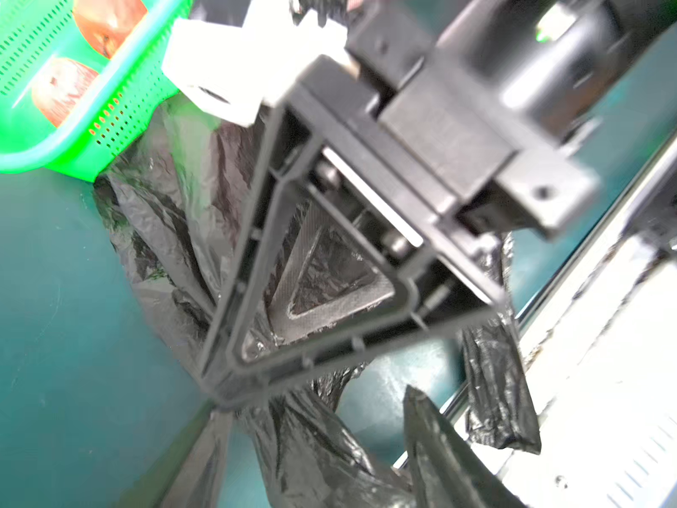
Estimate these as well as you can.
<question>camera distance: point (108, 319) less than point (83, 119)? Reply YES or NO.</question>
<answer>NO.</answer>
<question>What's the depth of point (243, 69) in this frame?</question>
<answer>Somewhere near 8.5 centimeters.</answer>
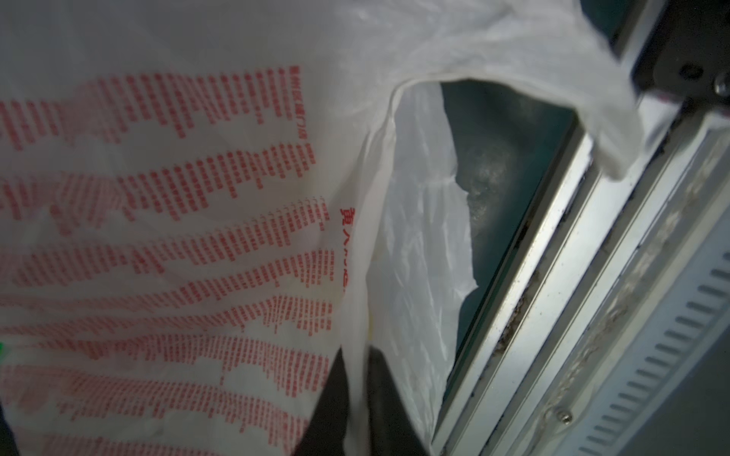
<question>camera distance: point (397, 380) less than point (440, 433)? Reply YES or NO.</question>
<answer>YES.</answer>
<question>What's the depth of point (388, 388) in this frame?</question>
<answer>Somewhere near 7.3 centimeters.</answer>
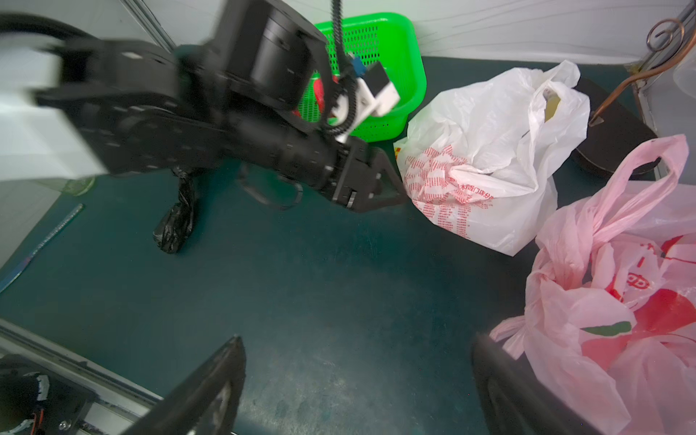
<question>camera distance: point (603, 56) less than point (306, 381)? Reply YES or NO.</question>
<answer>NO.</answer>
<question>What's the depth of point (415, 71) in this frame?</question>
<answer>Somewhere near 42.0 centimeters.</answer>
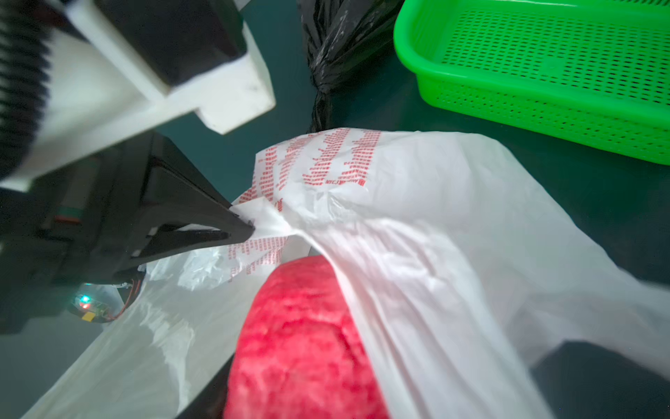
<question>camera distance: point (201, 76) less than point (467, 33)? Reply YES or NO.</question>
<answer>YES.</answer>
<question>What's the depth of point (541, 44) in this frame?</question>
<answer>Somewhere near 33.5 centimeters.</answer>
